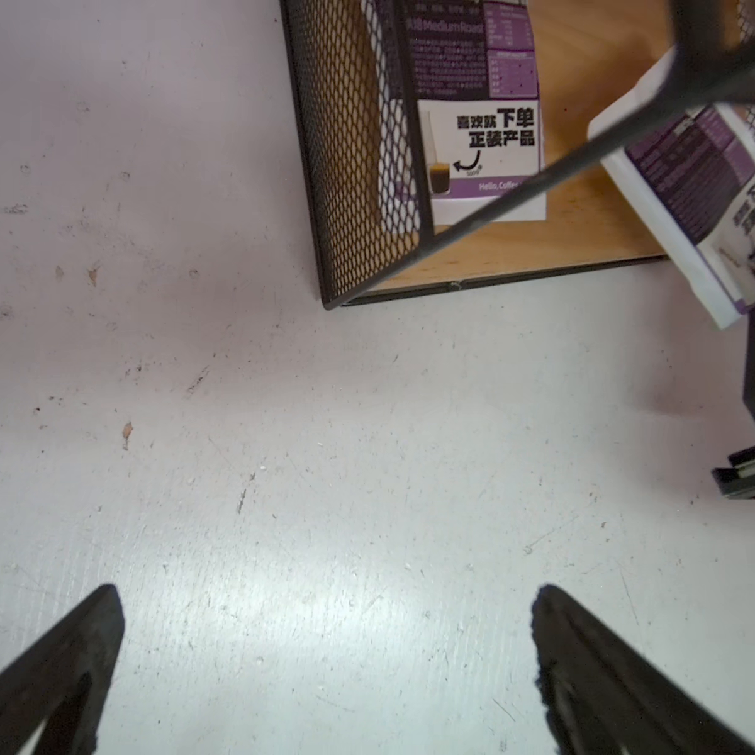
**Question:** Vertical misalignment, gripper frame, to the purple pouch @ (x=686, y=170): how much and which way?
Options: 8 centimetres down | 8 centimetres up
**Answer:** 8 centimetres up

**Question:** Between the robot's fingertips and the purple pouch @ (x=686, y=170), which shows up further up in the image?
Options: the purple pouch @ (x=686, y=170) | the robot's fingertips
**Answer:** the purple pouch @ (x=686, y=170)

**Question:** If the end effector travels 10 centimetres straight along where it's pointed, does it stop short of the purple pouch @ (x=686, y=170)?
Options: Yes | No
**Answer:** Yes

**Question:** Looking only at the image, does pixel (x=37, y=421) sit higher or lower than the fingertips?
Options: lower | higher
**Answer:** higher

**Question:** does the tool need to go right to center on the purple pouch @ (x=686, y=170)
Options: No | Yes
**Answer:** Yes

